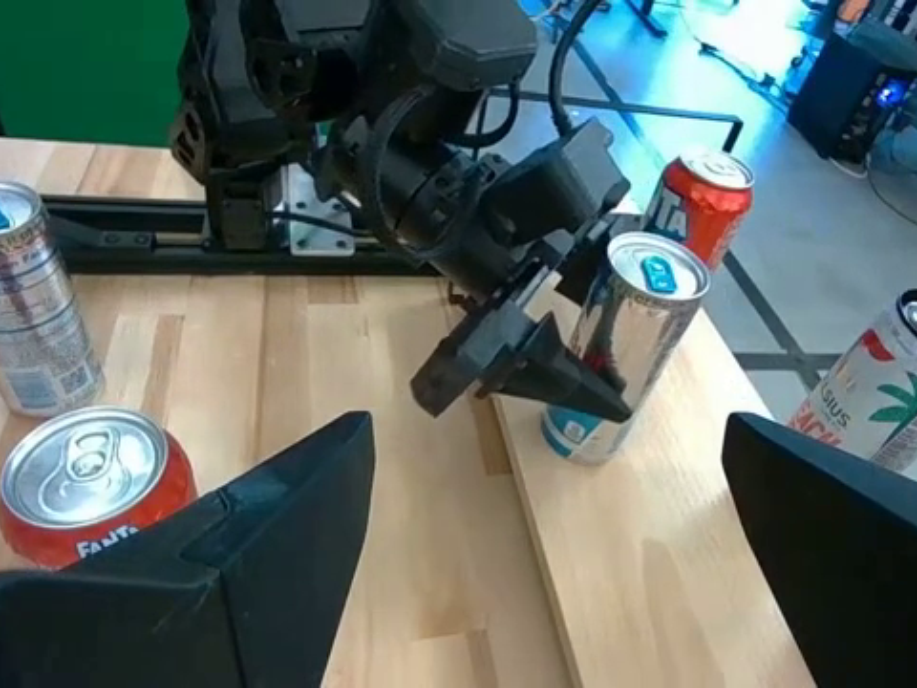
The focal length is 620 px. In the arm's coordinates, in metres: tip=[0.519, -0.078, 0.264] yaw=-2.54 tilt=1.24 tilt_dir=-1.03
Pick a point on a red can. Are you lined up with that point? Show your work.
Red can: at (96, 474)
Going straight down, the gripper lands: below the image
Gap right in the image ≈ -0.143 m
Gap up in the image ≈ 0.071 m
Image right, in the arm's axes = (cos(yaw), sin(yaw)) = (cos(-2.54), sin(-2.54)) = (-0.824, -0.566)
Image up, in the arm's axes = (-sin(yaw), cos(yaw)) = (0.566, -0.824)
Move = gap right × image right + gap up × image up = -0.143 × (-0.824, -0.566) + 0.071 × (0.566, -0.824) = (0.158, 0.022) m
Target = tip + move = (0.519, -0.078) + (0.158, 0.022) = (0.677, -0.056) m
Length of the move = √(0.158² + 0.022²) = 0.160 m
Lined up (within 0.02 m)? 0.160 ≥ 0.02, so no
